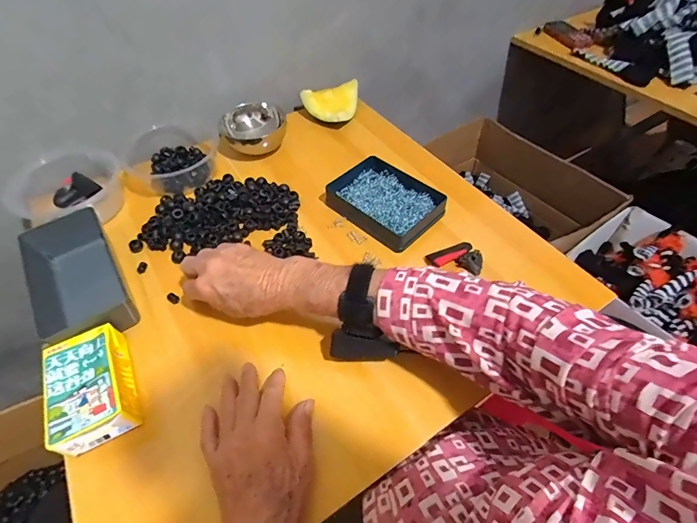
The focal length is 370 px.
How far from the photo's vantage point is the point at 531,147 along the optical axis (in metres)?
1.026

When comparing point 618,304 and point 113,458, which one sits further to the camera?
point 618,304

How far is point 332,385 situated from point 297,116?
20.34 inches

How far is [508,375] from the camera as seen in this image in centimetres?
30.1

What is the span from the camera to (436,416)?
1.198 feet

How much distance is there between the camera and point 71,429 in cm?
32.2

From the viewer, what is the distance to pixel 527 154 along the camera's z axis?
1.052 m

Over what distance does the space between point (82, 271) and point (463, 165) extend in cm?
111.1

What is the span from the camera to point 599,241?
0.922m

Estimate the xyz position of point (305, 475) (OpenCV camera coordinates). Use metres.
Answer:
(-0.036, 0.180, 0.308)

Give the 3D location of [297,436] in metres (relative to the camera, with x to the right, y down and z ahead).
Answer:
(-0.046, 0.158, 0.332)

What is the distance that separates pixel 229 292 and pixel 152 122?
410 millimetres

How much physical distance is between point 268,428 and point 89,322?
0.237m

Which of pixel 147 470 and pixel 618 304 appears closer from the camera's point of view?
pixel 147 470

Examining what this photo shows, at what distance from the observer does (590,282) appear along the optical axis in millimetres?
459

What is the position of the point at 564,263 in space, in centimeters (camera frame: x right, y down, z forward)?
(27.5, 0.2, 47.0)

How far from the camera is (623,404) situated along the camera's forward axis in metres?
0.217

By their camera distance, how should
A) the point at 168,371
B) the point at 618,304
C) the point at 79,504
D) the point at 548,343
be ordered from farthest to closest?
the point at 618,304, the point at 168,371, the point at 79,504, the point at 548,343

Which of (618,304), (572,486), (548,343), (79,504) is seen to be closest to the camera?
(572,486)

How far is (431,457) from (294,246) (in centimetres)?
29.5

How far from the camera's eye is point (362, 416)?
365 millimetres

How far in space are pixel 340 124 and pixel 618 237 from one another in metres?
0.734

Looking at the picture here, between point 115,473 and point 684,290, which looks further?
point 684,290
